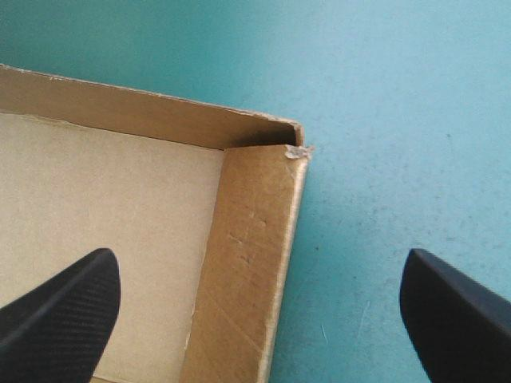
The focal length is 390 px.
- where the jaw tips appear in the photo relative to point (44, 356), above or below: above
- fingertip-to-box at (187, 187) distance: 17.7 cm
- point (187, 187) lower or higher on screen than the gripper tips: higher
